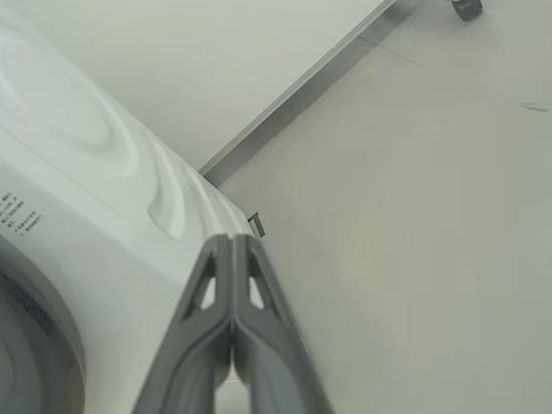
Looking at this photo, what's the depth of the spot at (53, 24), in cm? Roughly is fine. approx. 85 centimeters
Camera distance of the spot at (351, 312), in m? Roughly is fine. approx. 0.69 meters
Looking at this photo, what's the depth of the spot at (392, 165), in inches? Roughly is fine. approx. 33 inches
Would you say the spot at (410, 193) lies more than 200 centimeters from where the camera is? no
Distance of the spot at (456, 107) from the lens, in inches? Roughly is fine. approx. 33 inches
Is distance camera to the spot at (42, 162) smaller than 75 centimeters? yes
